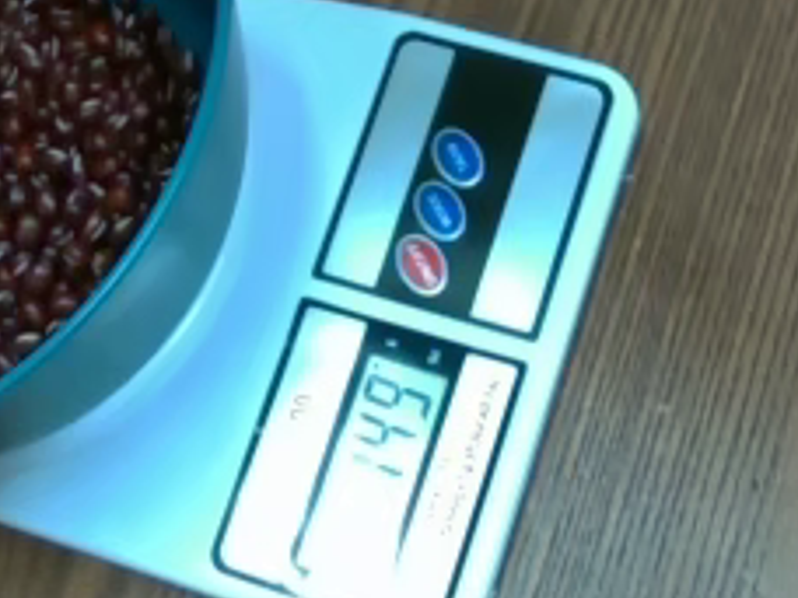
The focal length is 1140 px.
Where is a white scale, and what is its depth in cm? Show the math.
Pixel: (295, 473)
Edge pixels: (184, 586), (375, 13)
Span in the image = sqrt((375 - 184)**2 + (586 - 13)**2) = 604 px
Physical span ~ 15.0 cm
Distance from the camera = focal length * physical span / span in the image = 1140 * 15.0 / 604 = 28.3 cm
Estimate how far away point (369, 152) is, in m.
0.279
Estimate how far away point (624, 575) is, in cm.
26.3
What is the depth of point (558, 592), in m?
0.265
